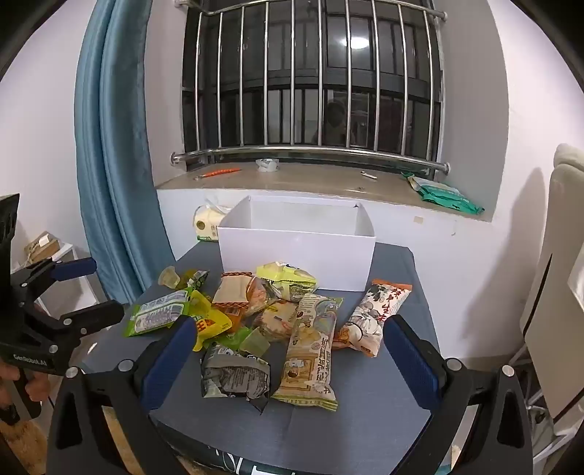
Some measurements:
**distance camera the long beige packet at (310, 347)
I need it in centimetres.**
roughly 26.7 centimetres

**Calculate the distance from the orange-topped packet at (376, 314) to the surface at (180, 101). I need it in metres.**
roughly 1.130 metres

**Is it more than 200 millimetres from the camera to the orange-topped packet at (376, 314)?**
yes

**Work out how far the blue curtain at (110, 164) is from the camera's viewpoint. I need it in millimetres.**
roughly 502 millimetres

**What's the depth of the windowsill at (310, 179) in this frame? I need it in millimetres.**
roughly 748 millimetres

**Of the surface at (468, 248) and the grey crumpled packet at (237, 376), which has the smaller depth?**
the grey crumpled packet at (237, 376)

